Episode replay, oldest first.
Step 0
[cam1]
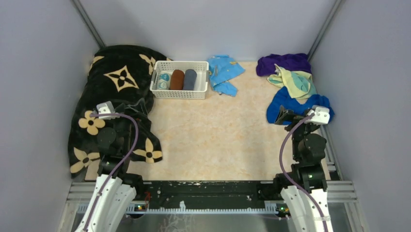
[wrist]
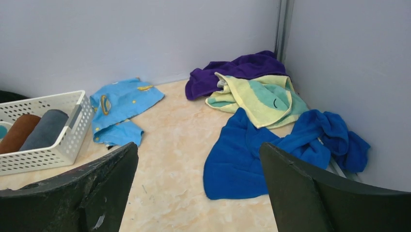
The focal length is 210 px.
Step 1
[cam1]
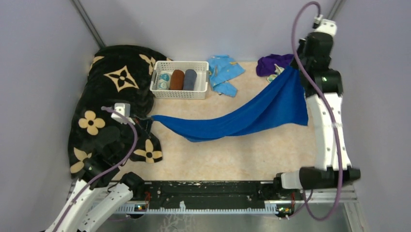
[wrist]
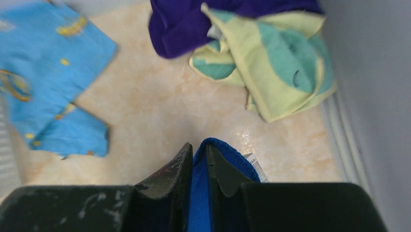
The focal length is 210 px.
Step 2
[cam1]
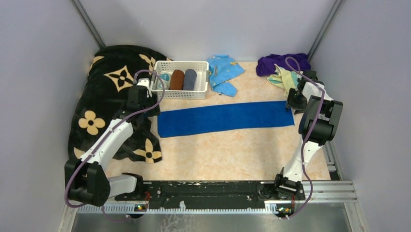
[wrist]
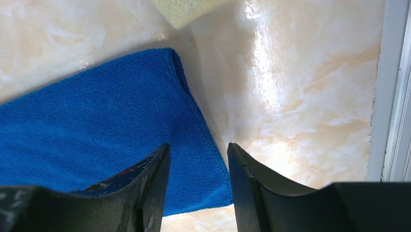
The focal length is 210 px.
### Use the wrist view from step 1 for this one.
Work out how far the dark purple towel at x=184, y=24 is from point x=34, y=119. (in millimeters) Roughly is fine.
310

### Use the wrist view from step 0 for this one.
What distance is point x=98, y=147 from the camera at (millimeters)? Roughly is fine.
541

